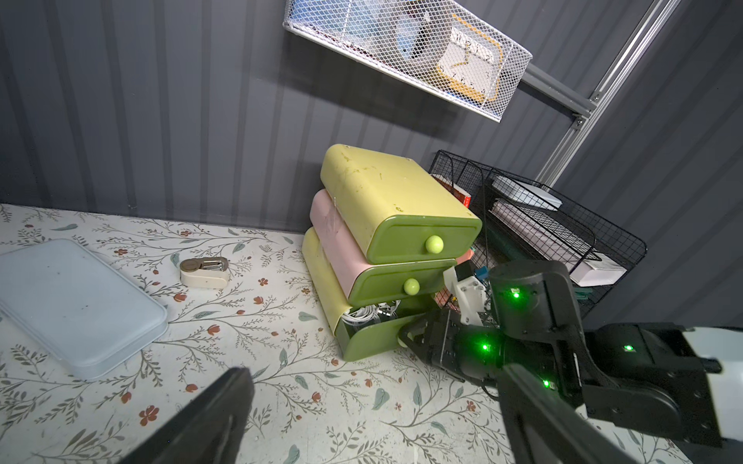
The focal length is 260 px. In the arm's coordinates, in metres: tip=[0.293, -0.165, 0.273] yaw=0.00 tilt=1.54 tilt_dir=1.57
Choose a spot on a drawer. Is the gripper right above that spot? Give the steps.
Drawer: pixel (393, 203)
Spot straight below the gripper: below the picture
Error right in the picture ≈ 0.035 m
Error up in the picture ≈ 0.235 m
Picture right, in the arm's axes = (cos(yaw), sin(yaw)) = (cos(0.00), sin(0.00)) = (1.000, 0.000)
Picture up, in the arm's axes = (-sin(yaw), cos(yaw)) = (0.000, 1.000)
Move = error right * picture right + error up * picture up = 0.035 * (1.000, 0.000) + 0.235 * (0.000, 1.000) = (0.035, 0.235) m
Target = tip + move = (0.293, -0.165) + (0.035, 0.235) = (0.328, 0.070) m
Length of the move = sqrt(0.035^2 + 0.235^2) = 0.238 m
Lined up (within 0.02 m)? 0.238 >= 0.02, so no
